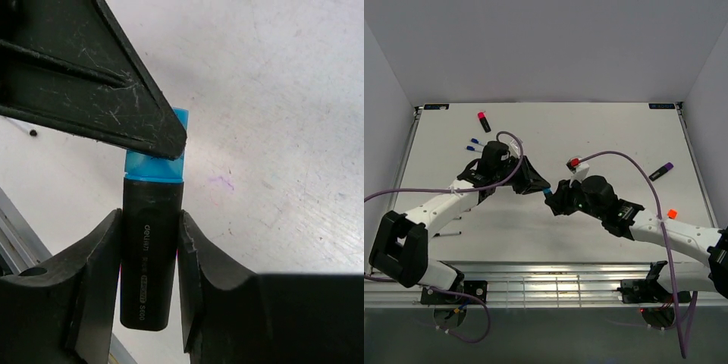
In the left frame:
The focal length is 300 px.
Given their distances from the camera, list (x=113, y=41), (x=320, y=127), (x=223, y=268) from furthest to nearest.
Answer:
(x=320, y=127) > (x=113, y=41) > (x=223, y=268)

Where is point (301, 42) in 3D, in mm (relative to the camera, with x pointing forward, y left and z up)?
(294, -115, 135)

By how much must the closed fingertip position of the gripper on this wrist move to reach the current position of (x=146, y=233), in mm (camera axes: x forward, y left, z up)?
(-16, 0, -4)

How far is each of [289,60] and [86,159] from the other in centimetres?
24.9

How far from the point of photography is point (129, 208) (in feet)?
0.43

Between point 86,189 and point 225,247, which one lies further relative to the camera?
point 86,189

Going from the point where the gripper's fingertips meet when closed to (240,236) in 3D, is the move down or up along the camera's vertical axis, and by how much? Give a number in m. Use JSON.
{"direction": "down", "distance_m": 0.030}

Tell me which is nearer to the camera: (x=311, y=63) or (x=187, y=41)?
(x=311, y=63)

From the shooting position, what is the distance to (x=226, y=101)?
30.9 centimetres

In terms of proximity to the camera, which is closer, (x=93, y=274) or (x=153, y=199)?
(x=93, y=274)

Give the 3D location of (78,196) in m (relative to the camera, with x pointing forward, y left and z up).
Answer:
(0.354, 0.126, -0.018)

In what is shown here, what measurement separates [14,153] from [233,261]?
0.42 meters

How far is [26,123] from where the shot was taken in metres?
0.42

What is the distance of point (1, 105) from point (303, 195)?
235mm

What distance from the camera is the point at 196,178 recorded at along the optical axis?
0.30m

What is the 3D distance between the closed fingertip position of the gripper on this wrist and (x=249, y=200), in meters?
0.15

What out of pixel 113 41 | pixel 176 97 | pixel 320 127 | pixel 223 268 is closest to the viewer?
pixel 223 268

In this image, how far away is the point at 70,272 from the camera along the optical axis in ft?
0.24

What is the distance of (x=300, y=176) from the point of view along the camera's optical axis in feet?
0.87

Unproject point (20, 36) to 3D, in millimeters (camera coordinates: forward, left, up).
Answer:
(105, 59, 53)

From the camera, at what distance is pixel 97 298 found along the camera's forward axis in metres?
0.09

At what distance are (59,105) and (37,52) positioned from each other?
0.064 ft

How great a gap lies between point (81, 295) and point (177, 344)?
22.9 cm

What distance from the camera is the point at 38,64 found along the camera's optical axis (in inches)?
4.19

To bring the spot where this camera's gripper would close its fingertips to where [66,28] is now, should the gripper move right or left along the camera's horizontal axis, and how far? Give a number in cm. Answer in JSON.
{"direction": "left", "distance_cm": 2.8}

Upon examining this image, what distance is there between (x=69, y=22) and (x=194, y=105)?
0.22m

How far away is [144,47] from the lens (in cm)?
36.9
